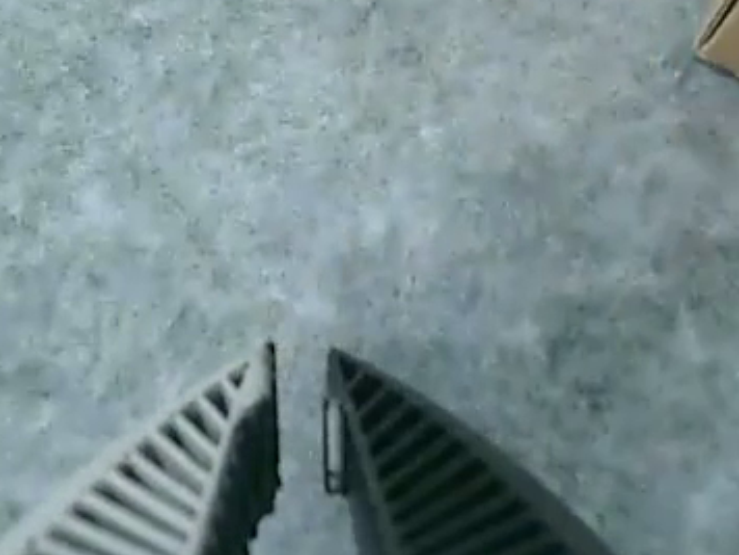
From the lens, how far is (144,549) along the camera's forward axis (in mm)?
91

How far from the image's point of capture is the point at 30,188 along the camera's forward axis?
0.578ft

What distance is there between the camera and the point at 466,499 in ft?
0.33

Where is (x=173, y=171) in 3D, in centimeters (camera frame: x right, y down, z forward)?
(-3.7, -2.0, 17.9)

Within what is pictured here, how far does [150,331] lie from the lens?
16.7 cm

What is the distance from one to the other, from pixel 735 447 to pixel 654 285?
32mm

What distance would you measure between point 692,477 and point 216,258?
0.304 ft

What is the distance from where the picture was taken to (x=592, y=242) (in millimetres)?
177

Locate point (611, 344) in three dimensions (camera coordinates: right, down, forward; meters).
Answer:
(0.044, 0.012, 0.170)

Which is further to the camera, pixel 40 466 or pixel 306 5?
pixel 306 5

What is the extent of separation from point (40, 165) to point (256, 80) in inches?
1.75

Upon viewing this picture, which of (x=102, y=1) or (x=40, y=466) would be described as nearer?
(x=40, y=466)

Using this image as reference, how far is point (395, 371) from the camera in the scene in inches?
6.57

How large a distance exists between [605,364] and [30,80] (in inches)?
4.85

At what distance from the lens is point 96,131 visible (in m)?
0.18

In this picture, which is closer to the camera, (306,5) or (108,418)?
(108,418)

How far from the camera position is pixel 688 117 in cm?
18.9

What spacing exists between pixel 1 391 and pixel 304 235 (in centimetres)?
5.9

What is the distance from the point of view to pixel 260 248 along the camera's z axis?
17.4 centimetres

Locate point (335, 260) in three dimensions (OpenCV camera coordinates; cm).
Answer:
(-0.6, -0.3, 17.4)

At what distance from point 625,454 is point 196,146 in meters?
0.10
